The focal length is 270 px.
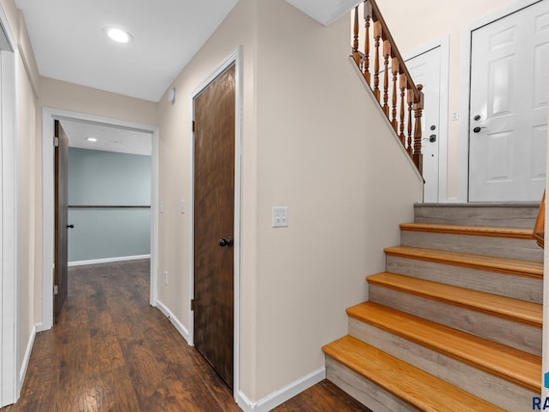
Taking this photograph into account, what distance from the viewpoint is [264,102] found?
146 cm

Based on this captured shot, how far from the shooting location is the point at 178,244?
2.46 meters

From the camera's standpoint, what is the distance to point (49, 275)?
2407 mm

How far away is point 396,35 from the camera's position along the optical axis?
3572 millimetres

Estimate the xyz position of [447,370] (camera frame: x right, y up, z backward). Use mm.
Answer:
(881, -839, -1400)

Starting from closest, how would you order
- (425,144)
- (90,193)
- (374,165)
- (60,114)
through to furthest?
1. (374,165)
2. (60,114)
3. (425,144)
4. (90,193)

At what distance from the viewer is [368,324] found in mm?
1776

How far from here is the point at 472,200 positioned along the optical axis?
2960 mm

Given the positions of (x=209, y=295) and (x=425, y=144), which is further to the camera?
(x=425, y=144)

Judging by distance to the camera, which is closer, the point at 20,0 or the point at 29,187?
the point at 20,0

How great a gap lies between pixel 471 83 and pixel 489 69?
0.18 m

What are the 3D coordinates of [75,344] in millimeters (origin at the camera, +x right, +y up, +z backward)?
(-1624, -1133, -2136)

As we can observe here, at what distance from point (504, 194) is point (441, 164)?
2.18 feet

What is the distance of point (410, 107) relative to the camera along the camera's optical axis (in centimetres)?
249

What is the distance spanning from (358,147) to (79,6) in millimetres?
2013

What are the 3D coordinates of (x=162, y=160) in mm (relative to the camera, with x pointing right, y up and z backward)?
(-1217, 491, -2869)

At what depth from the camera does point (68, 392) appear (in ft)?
5.25

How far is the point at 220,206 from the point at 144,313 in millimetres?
1839

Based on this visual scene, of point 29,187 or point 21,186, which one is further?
point 29,187

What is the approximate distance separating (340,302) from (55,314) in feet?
8.83

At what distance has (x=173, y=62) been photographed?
2.26 m

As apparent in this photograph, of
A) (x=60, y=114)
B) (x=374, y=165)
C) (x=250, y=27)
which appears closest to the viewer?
(x=250, y=27)

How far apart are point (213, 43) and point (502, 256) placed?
2.41m
